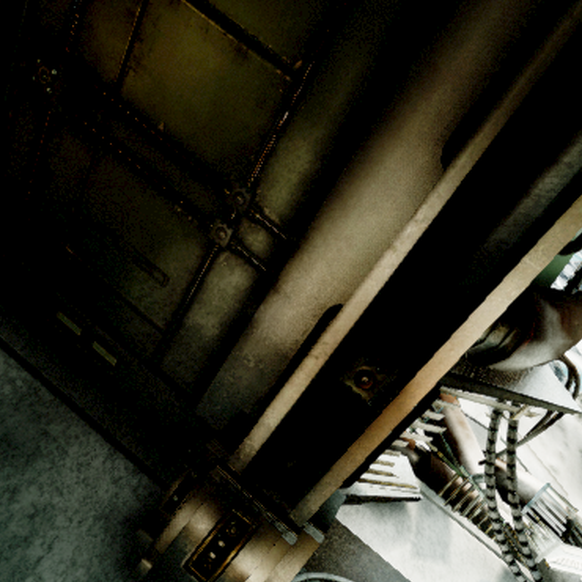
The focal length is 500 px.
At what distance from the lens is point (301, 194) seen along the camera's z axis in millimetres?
1463

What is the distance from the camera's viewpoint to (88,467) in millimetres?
1770

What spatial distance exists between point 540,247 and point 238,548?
1154 millimetres

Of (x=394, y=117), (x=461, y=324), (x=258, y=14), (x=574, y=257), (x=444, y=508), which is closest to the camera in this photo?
(x=461, y=324)

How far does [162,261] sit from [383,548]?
4.95 feet

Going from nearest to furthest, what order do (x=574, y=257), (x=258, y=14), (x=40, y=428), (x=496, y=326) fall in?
(x=258, y=14)
(x=496, y=326)
(x=40, y=428)
(x=574, y=257)

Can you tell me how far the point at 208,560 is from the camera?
1.46 meters

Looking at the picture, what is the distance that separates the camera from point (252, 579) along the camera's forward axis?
1.43 m

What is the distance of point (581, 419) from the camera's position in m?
4.82

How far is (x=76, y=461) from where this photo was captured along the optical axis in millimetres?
1767

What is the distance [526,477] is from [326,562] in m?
1.86

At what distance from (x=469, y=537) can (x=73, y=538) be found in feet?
6.04

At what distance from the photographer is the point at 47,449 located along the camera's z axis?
1756 mm

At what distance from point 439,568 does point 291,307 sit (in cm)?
150

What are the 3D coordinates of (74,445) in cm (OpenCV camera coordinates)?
(-75, 55, 181)

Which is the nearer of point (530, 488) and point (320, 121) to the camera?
point (320, 121)

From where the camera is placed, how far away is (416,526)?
2285 mm

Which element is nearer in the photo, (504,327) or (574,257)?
(504,327)

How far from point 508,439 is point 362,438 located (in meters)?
1.19

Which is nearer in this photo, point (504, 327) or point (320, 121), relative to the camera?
point (320, 121)

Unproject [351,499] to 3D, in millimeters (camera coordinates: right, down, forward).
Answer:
(272, 917, 2139)

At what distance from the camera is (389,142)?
129cm

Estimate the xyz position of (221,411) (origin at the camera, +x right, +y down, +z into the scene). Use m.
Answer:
(-0.24, 0.43, 1.80)
